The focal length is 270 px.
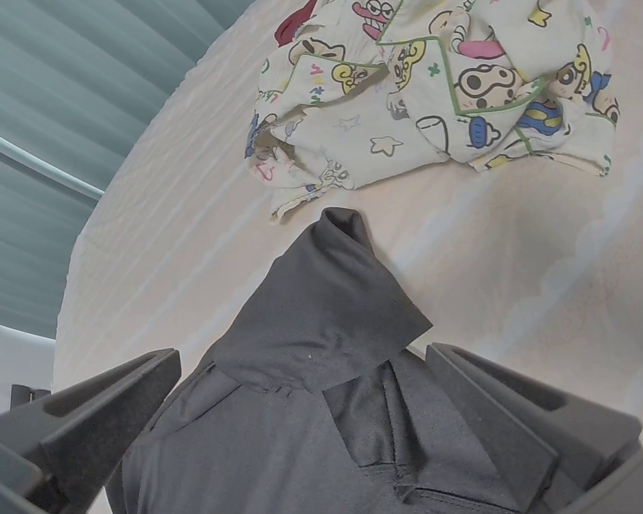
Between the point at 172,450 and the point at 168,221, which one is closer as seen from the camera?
the point at 172,450

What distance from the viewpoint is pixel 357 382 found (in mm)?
154

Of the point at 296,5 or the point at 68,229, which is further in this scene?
the point at 68,229

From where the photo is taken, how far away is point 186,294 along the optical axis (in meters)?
0.31

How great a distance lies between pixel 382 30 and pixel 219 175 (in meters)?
0.28

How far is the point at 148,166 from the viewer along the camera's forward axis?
0.60m

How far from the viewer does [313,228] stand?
0.632ft

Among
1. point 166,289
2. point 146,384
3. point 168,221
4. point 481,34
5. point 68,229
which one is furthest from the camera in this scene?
point 68,229

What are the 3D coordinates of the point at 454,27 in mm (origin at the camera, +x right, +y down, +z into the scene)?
(92, -145, 129)

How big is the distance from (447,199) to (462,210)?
0.01 m

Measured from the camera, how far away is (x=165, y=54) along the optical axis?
876mm

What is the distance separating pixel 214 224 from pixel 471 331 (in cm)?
29.0

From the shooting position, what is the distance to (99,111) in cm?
89.0

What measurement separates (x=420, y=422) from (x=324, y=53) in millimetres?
267

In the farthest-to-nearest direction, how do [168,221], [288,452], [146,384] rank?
[168,221] > [288,452] > [146,384]

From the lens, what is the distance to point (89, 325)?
0.52m

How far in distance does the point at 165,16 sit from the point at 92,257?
1042mm

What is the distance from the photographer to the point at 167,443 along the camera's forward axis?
245 millimetres

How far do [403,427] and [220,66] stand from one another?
767mm

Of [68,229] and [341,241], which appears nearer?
[341,241]

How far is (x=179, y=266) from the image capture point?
1.111 feet

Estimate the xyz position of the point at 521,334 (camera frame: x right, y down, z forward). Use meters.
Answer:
(0.110, 0.045, 0.130)

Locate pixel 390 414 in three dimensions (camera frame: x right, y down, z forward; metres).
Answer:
(0.040, 0.089, 0.143)
